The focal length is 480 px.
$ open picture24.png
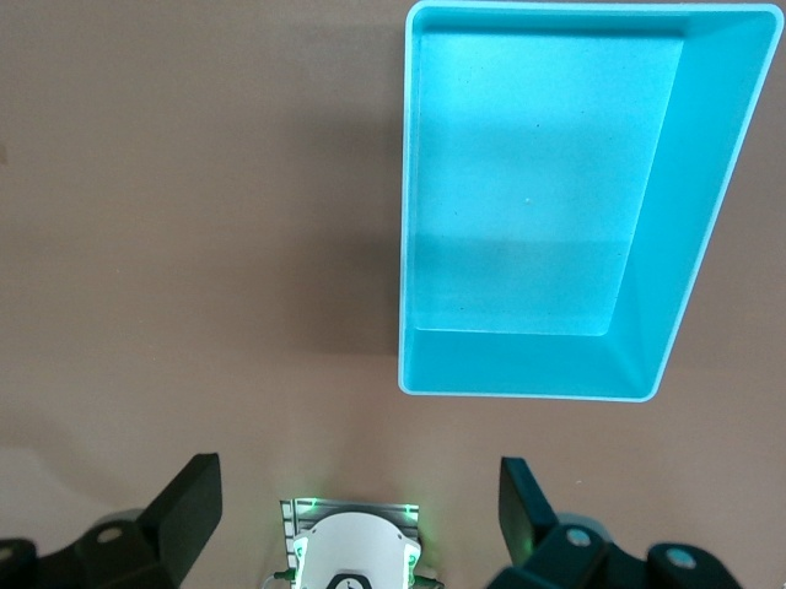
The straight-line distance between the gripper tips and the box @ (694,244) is 0.347 meters.
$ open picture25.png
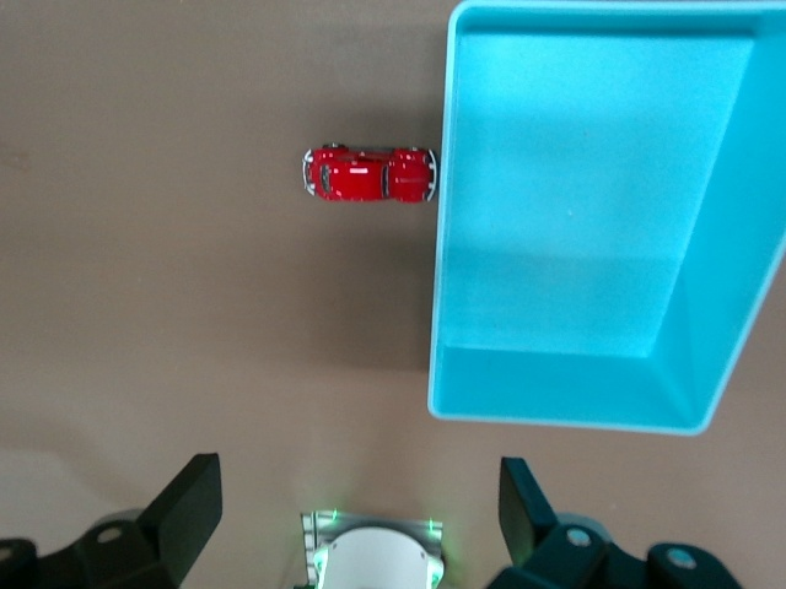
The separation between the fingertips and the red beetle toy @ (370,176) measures 0.278 meters.
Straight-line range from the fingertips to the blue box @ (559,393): 0.327 meters.
